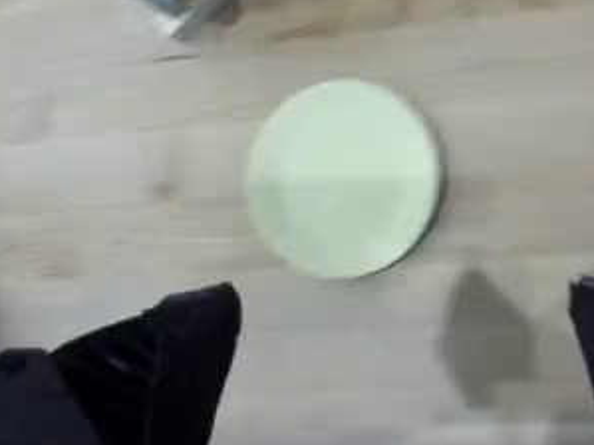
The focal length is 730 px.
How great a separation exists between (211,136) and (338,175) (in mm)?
90

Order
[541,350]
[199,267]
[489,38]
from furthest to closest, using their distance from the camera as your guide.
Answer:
[199,267] → [489,38] → [541,350]

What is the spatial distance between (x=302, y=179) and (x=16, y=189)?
0.678ft

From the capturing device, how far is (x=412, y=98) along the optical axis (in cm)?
41.0

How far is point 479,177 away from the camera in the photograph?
1.282 feet

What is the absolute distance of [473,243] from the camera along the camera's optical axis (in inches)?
15.31

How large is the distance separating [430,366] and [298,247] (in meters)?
0.101

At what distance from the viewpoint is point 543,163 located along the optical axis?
1.239 feet

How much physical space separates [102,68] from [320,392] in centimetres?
25.3

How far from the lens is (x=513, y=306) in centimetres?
37.7

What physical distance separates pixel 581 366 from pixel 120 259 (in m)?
0.287

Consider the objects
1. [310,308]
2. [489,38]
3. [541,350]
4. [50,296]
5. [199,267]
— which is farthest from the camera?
[50,296]

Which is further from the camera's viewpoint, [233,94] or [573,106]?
[233,94]

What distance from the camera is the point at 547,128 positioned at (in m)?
0.379

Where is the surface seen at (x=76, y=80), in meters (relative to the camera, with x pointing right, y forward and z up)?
(-0.141, 0.503, 0.093)

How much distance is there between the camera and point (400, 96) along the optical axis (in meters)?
0.413

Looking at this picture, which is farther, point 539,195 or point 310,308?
point 310,308

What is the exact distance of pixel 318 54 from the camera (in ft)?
1.430

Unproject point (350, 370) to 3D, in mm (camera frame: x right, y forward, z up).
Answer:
(31, 411, -84)

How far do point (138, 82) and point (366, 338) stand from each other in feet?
0.725

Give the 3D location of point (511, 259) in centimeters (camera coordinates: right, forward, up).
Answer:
(11.5, 38.0, -2.0)

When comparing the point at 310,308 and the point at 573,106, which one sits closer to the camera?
the point at 573,106

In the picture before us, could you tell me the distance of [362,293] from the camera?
41.2 centimetres
